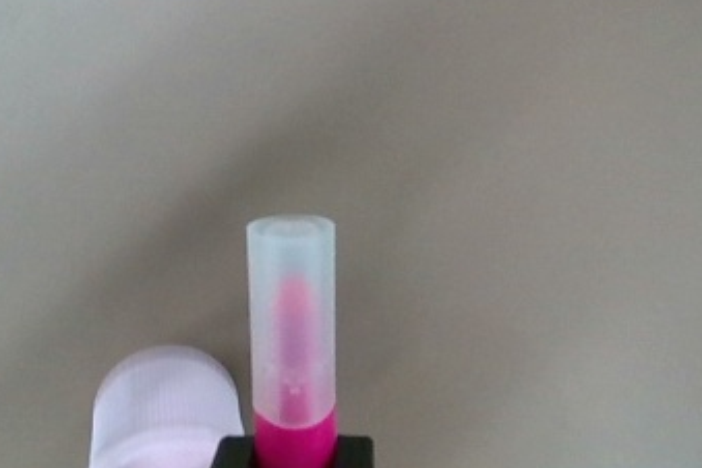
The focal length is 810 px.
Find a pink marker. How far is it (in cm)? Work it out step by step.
Pixel: (293, 367)
Opposite edges: (255, 443), (334, 442)
Size in the image = √((334 − 255)² + (443 − 442)²) = 79 px
Actual size ≈ 1.5 cm
Distance = focal length × actual size ÷ size in the image = 810 × 1.5 ÷ 79 = 15.4 cm
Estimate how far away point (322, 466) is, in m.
0.150
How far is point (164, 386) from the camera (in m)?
0.425
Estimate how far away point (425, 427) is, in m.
0.508
